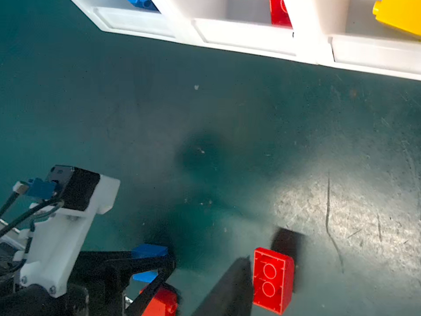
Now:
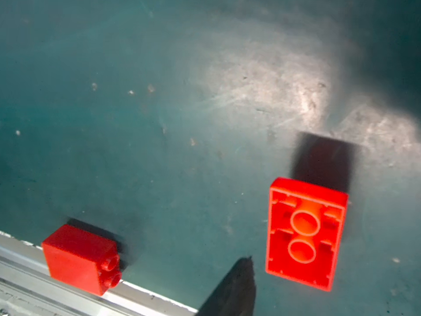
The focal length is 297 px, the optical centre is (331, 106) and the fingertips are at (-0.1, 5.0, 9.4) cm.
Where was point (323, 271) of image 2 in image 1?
[278, 301]
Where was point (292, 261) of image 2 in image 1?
[264, 295]
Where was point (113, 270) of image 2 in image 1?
[172, 314]
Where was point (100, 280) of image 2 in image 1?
out of view
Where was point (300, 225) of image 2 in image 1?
[267, 272]
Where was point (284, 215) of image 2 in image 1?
[260, 266]
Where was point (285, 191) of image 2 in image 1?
[261, 252]
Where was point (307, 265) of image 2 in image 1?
[270, 298]
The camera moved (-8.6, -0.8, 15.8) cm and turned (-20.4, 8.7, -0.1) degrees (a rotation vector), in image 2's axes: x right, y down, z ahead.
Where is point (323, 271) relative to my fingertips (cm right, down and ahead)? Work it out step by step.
In image 1: (278, 301)
Lens distortion: small, but non-square pixels can throw off triangulation
Estimated depth ≈ 13.5 cm
Right of the camera ≈ -0.4 cm
Down from the camera ≈ 7.0 cm
Offset = (right, down, depth) − fingertips = (-0.4, 7.0, 13.5) − (-0.1, 5.0, 9.4) = (-0.3, 2.0, 4.1) cm
Would closing now pinch that exact spot? no
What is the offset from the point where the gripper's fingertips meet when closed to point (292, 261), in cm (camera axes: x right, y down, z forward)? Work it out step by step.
In image 1: (264, 295)
Lens distortion: small, but non-square pixels can throw off triangulation
Estimated depth ≈ 13.5 cm
Right of the camera ≈ -1.8 cm
Down from the camera ≈ 6.6 cm
Offset = (right, down, depth) − fingertips = (-1.8, 6.6, 13.5) − (-0.1, 5.0, 9.4) = (-1.7, 1.6, 4.1) cm
Would closing now pinch that exact spot? no
